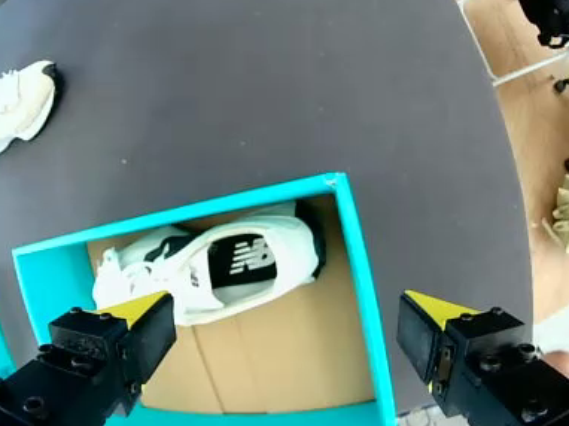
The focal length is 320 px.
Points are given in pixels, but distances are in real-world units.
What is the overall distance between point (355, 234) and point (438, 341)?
0.13 meters

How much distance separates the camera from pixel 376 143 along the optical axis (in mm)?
342

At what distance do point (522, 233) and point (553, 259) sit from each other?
106.3 centimetres

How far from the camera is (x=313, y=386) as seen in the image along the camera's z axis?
0.36 m

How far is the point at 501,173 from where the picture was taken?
0.32 m

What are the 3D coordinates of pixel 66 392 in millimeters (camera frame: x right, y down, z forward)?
(-46, 40, 47)

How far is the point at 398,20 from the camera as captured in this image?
1.071 feet

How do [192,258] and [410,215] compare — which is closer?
[192,258]

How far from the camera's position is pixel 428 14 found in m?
0.32

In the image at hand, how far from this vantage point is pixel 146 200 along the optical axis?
15.12 inches

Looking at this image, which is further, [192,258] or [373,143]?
[373,143]

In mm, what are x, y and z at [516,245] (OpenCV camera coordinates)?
(296, 50, 325)

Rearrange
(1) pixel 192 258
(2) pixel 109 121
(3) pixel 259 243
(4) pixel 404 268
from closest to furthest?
1. (1) pixel 192 258
2. (3) pixel 259 243
3. (4) pixel 404 268
4. (2) pixel 109 121

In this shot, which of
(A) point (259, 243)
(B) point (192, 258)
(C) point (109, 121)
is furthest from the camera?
(C) point (109, 121)

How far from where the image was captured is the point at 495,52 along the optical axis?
94.7 cm

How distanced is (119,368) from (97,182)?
40.5 cm

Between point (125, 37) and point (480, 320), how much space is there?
51.4cm

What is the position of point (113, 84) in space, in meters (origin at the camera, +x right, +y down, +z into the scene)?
(-0.251, -0.181, 0.383)

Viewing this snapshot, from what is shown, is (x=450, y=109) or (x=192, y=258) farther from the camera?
(x=450, y=109)

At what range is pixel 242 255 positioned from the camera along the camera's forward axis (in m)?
0.32

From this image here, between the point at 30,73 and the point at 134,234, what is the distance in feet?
1.01

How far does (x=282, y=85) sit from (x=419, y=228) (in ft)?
0.77

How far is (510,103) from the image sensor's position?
0.96m
